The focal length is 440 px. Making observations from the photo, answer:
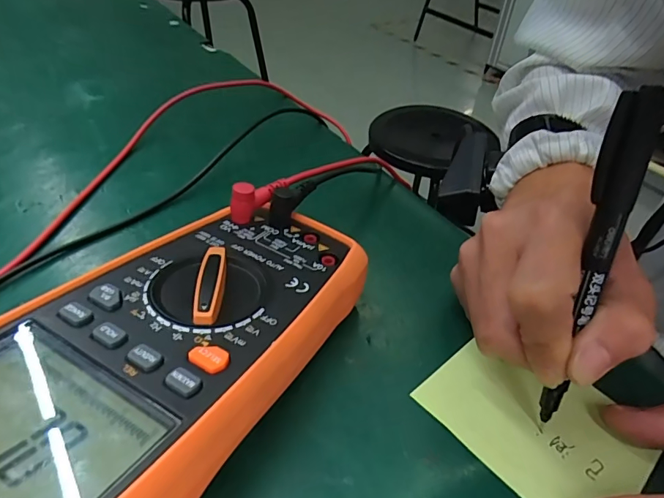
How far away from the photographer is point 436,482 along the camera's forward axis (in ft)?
0.542

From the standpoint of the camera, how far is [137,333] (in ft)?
0.521

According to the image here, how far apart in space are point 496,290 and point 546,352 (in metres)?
0.030

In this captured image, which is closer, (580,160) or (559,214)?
(559,214)

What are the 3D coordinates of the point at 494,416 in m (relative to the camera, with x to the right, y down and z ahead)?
(0.071, 0.074, 0.187)

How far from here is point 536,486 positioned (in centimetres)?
16.6

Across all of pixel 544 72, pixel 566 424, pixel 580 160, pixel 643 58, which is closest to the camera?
pixel 566 424

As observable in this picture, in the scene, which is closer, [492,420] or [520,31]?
[492,420]

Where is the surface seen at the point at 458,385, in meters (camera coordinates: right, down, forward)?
(0.058, 0.063, 0.198)

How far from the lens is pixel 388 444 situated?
17.7cm

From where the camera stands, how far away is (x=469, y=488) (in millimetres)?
164

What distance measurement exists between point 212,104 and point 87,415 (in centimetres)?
29.2

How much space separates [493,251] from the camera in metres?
0.182

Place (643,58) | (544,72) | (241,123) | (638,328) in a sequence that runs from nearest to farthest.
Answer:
(638,328), (643,58), (544,72), (241,123)

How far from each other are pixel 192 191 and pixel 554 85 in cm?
25.2

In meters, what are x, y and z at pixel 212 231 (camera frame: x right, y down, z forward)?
(-0.056, -0.008, 0.215)

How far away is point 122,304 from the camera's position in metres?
0.169

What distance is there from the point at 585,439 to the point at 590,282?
0.074 meters

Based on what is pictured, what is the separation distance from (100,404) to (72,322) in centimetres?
3.4

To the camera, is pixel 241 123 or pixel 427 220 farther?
pixel 241 123

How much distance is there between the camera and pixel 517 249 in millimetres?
172

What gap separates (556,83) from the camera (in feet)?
0.970

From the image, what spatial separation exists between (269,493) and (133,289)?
93 mm
